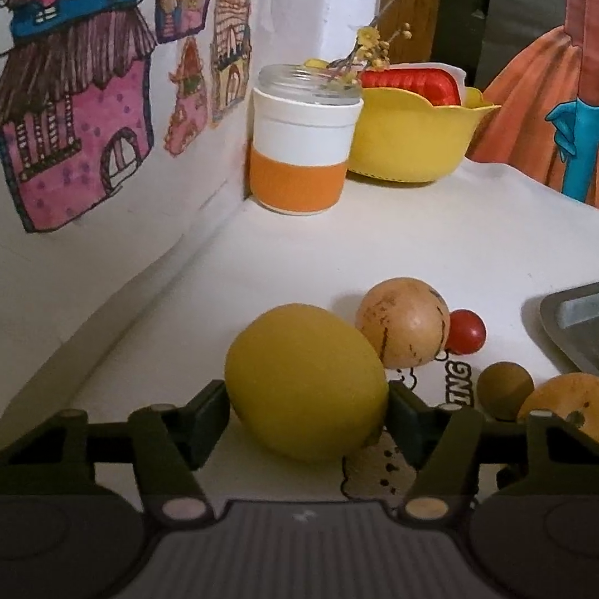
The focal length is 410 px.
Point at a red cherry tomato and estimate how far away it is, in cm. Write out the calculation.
Location: (465, 331)
Endpoints: (464, 355), (470, 310)
Size in the image = sqrt((470 - 464)^2 + (355 - 310)^2) = 45 px
Actual size: about 2.4 cm
Depth = focal length * actual size / size in the image = 410 * 2.4 / 45 = 21.9 cm
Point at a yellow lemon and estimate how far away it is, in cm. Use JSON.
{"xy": [304, 383], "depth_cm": 12.3}
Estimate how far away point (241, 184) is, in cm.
32.7
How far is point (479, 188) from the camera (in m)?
0.43
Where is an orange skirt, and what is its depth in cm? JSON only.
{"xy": [536, 108], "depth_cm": 64.3}
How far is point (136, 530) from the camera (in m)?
0.05
